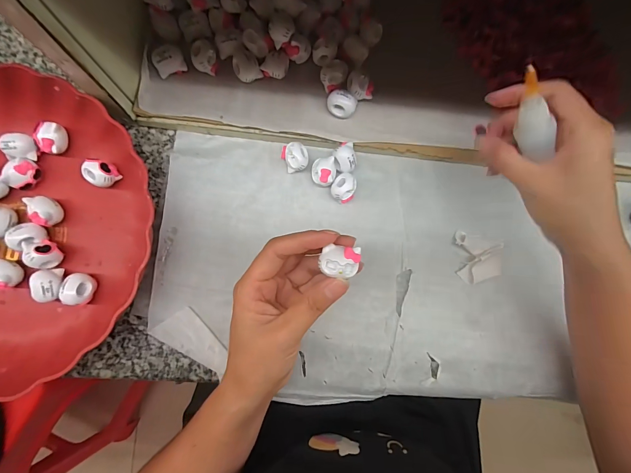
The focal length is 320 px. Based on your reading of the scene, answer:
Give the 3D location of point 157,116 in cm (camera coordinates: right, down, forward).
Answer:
(-13.8, -10.4, 27.5)

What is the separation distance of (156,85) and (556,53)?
361 mm

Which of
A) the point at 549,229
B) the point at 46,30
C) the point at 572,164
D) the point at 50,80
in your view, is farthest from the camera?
the point at 50,80

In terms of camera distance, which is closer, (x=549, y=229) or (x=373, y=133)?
(x=549, y=229)

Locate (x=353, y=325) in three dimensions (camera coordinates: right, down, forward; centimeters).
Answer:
(3.3, 7.9, 28.0)

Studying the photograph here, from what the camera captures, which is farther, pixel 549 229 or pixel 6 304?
pixel 6 304

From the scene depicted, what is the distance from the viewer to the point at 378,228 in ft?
0.96

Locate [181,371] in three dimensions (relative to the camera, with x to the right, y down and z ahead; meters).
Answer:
(-0.114, 0.115, 0.268)

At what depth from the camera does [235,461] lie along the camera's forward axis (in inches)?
9.54

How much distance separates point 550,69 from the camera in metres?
0.29

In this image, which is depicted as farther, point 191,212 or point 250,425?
point 191,212

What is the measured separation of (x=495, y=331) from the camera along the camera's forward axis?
11.52 inches

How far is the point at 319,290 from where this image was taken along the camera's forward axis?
197 millimetres

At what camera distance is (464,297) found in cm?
29.1

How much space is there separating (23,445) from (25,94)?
570 mm

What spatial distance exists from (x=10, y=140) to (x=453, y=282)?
1.301 feet

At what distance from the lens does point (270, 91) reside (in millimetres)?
287

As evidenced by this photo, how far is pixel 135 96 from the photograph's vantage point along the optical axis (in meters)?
0.27

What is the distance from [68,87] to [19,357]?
21.9 cm

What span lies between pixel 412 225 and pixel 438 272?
0.163ft

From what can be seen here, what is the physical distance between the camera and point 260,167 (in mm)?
292

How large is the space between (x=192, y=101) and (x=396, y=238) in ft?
0.72

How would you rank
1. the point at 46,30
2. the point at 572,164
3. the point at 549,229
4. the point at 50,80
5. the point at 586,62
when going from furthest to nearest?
the point at 586,62 > the point at 50,80 > the point at 549,229 > the point at 572,164 > the point at 46,30
